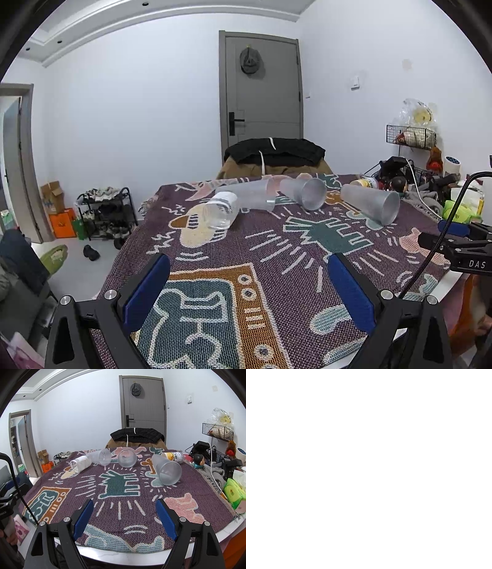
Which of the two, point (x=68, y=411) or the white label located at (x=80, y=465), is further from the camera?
point (x=68, y=411)
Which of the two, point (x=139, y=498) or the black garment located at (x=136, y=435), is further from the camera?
the black garment located at (x=136, y=435)
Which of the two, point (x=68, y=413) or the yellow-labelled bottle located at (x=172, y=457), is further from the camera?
point (x=68, y=413)
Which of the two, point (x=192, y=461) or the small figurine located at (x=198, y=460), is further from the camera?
point (x=192, y=461)
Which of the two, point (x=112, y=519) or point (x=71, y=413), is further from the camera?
point (x=71, y=413)
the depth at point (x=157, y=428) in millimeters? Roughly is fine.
1657 mm
